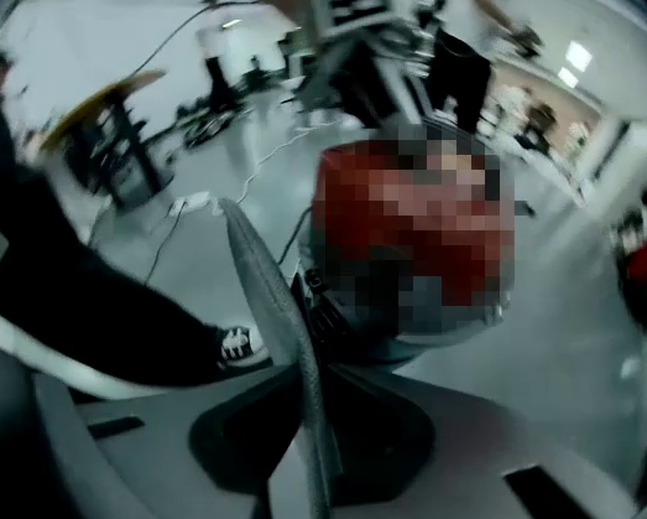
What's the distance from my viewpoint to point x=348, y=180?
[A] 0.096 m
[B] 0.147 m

B

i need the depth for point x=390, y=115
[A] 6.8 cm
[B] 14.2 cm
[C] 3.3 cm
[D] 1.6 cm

B

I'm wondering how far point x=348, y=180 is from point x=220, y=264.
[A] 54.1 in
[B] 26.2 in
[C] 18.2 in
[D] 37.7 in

B

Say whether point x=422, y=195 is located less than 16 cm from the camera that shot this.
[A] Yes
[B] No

A

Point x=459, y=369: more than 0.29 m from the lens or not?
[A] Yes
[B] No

A

